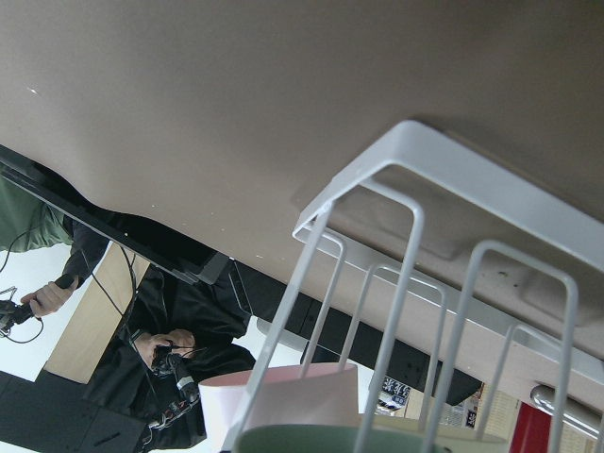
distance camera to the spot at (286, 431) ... 5.9 inches
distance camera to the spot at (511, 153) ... 4.9 inches
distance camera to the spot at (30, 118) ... 11.3 inches
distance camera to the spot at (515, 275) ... 8.0 inches
